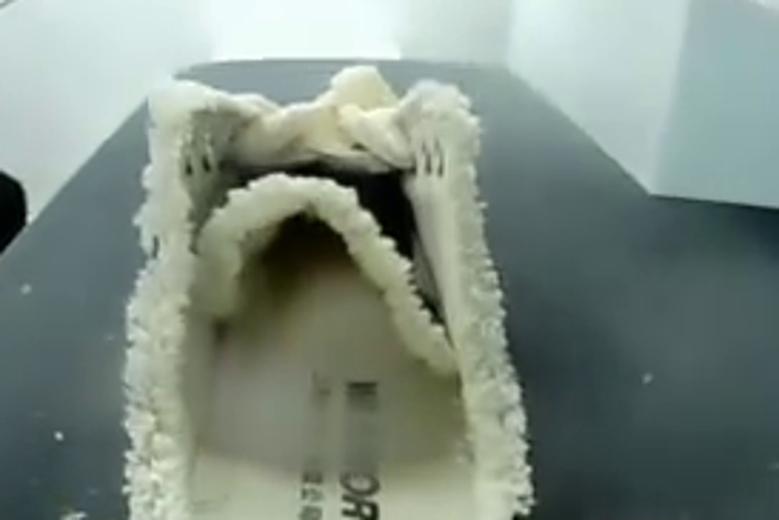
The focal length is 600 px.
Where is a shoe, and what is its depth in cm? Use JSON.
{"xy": [358, 224], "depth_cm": 14.0}
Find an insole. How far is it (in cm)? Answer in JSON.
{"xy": [332, 490], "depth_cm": 13.1}
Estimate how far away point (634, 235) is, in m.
0.31
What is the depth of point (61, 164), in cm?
156.7
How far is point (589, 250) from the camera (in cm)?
29.1
